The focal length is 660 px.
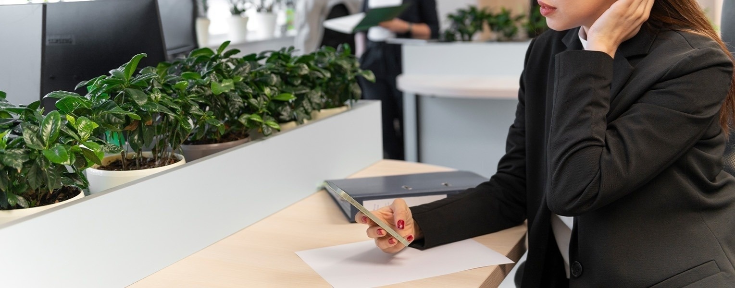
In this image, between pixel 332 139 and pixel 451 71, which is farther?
pixel 451 71

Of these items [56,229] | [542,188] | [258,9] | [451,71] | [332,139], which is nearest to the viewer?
[56,229]

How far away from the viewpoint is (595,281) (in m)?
1.16

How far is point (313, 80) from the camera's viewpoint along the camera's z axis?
1.66m

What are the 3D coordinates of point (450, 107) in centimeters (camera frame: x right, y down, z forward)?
(42, -19, 334)

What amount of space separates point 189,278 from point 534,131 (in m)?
0.75

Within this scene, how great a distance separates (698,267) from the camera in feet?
3.54

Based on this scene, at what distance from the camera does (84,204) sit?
39.1 inches

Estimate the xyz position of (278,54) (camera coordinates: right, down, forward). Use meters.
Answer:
(-0.22, -0.22, 1.61)

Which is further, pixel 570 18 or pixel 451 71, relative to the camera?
pixel 451 71

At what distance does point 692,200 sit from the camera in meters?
1.10

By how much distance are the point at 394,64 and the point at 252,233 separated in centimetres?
279

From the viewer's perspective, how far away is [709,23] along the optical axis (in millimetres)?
1205

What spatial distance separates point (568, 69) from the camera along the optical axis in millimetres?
1139

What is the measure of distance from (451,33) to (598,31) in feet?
8.01

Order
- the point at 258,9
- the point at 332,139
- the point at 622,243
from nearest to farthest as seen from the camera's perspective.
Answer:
the point at 622,243, the point at 332,139, the point at 258,9

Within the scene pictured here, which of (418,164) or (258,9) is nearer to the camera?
(418,164)

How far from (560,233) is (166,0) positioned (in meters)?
1.08

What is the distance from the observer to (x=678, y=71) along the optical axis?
3.50 feet

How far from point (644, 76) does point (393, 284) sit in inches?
21.5

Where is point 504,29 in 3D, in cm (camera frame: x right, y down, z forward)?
(73, -61, 353)

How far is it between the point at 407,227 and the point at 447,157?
86.5 inches

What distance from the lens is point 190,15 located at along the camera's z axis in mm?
1853
